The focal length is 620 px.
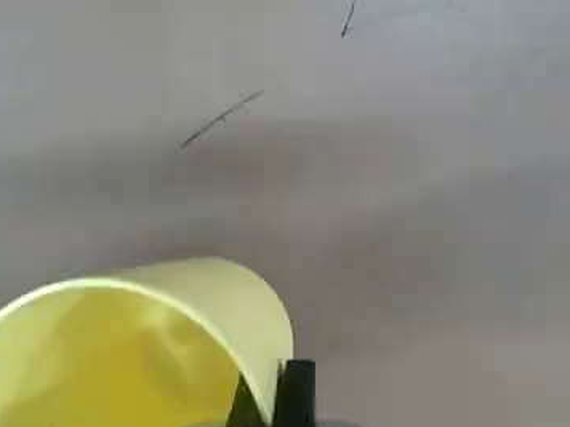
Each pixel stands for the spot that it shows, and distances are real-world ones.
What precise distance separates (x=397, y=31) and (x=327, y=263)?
11.1 cm

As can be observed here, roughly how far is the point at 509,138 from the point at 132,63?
0.569 ft

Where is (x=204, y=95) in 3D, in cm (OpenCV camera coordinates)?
(-3.6, -5.4, 28.1)

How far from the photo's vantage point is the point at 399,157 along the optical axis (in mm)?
277

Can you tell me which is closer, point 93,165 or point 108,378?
point 108,378

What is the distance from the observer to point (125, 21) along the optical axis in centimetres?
27.7

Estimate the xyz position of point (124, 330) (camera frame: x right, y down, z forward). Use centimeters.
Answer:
(-5.3, 3.8, 21.0)

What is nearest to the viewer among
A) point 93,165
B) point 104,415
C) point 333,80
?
point 104,415

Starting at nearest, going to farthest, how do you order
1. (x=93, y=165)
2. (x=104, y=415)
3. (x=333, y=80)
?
1. (x=104, y=415)
2. (x=333, y=80)
3. (x=93, y=165)

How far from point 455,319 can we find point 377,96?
0.111m

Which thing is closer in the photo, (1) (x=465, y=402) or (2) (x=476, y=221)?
(2) (x=476, y=221)

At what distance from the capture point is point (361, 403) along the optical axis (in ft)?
1.012

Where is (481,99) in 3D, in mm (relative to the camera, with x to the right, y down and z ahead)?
(87, -50, 267)

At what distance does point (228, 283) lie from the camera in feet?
0.623

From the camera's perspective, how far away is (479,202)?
0.912 ft

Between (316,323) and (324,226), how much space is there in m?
0.048

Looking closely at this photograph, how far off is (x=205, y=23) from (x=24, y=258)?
5.70 inches

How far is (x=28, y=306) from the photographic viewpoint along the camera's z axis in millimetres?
153

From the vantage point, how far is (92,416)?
0.191m

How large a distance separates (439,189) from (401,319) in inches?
2.55

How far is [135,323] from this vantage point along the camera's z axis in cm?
21.4

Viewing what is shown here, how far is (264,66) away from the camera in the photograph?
10.81 inches

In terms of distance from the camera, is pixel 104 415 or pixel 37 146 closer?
pixel 104 415
